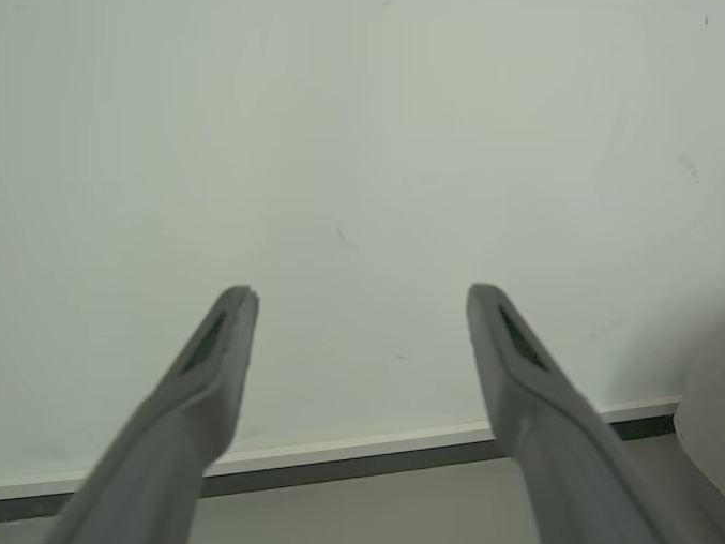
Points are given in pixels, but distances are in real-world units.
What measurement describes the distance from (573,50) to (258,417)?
0.577m

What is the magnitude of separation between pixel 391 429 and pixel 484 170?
382 millimetres

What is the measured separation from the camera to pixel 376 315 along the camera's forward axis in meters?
0.655

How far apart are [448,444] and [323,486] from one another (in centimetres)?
18.8

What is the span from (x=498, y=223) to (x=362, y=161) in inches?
7.29

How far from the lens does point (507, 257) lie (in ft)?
2.138

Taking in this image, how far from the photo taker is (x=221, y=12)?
0.479 metres

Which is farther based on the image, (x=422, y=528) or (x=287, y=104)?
(x=422, y=528)

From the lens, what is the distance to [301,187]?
0.566 metres

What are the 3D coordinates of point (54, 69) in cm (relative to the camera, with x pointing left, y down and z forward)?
(29.0, -19.1, 47.3)

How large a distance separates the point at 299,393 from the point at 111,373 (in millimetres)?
231

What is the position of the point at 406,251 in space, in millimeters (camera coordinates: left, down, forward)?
(-52, -25, 623)

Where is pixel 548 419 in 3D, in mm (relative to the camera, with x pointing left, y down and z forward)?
(-27, 21, 76)

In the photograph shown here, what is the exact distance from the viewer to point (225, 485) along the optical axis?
72.8cm

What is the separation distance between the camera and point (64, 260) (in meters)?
0.553

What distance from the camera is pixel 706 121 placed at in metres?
0.619

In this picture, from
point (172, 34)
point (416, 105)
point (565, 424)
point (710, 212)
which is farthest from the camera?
point (710, 212)

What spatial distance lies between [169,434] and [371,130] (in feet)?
1.674

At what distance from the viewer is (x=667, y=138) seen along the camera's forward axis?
620 mm

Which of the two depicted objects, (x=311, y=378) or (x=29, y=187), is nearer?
(x=29, y=187)

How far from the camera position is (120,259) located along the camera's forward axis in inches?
22.17

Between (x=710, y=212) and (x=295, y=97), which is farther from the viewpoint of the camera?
(x=710, y=212)

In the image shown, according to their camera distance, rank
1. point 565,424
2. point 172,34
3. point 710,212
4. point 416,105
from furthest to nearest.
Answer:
point 710,212 > point 416,105 > point 172,34 > point 565,424
